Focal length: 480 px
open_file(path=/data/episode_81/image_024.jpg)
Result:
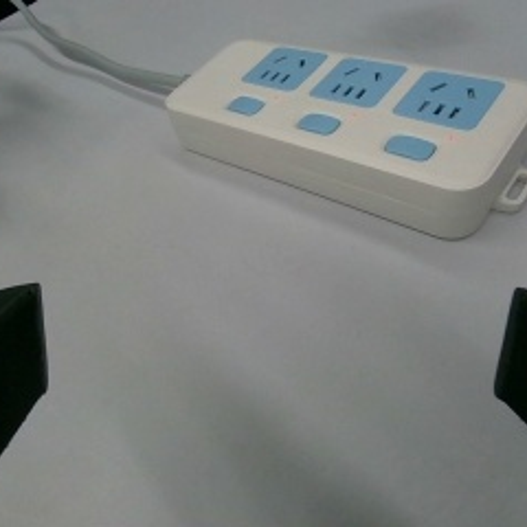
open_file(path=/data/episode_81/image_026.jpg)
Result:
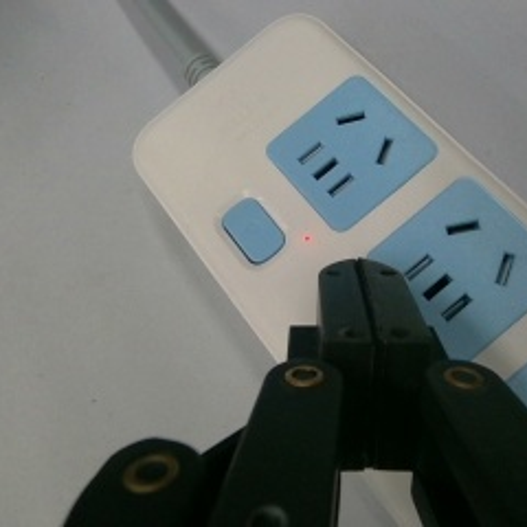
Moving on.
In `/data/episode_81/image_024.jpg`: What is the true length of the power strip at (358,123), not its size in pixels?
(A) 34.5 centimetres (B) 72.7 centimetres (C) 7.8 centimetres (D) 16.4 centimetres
D
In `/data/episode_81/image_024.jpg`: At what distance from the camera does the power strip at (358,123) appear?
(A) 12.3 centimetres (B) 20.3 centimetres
B
